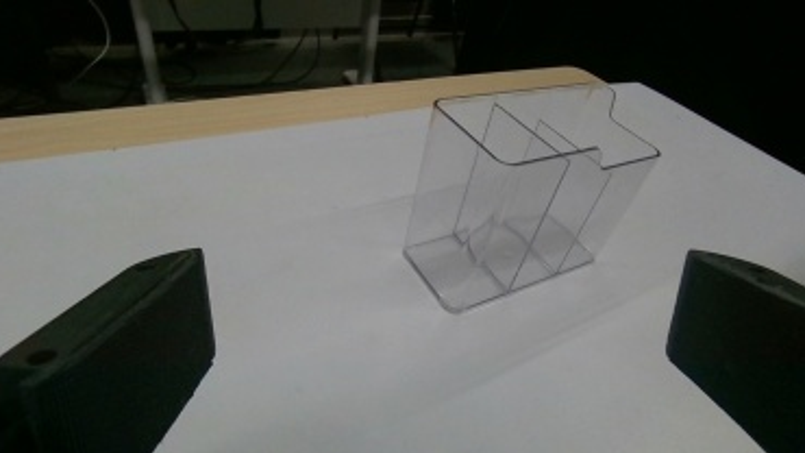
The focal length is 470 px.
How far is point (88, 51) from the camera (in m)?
1.662
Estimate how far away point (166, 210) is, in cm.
29.5
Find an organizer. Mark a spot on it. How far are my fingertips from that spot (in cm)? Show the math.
Where the fingertips would meet: pixel (451, 269), depth ≈ 11.2 cm
Organizer: pixel (525, 207), depth ≈ 23.1 cm
Ahead = object depth - fingertip depth = 23.1 - 11.2 = 11.9 cm
Right of the fingertips ≈ 4.7 cm
Down from the fingertips ≈ -2.8 cm
Total distance = √(ahead² + right² + down²) = √(11.9² + 4.7² + (-2.8)²) = 13.1 cm
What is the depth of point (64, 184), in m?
0.297
